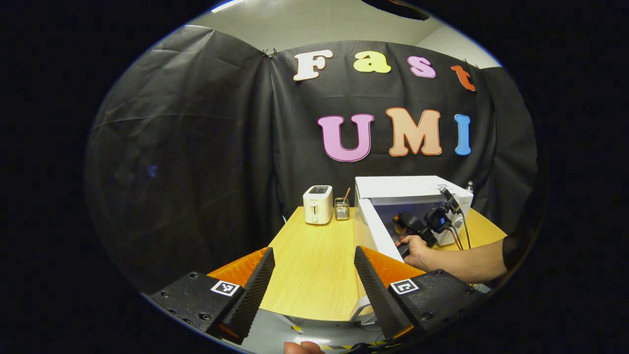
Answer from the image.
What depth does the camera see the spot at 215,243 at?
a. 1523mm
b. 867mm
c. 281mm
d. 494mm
d
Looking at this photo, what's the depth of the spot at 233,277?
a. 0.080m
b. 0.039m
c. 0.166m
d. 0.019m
a
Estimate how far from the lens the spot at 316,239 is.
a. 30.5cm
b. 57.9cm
b
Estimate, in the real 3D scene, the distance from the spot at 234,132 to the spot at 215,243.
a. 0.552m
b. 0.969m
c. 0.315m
a
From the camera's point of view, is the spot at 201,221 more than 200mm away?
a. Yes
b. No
a
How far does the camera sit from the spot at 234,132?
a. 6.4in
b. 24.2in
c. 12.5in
b
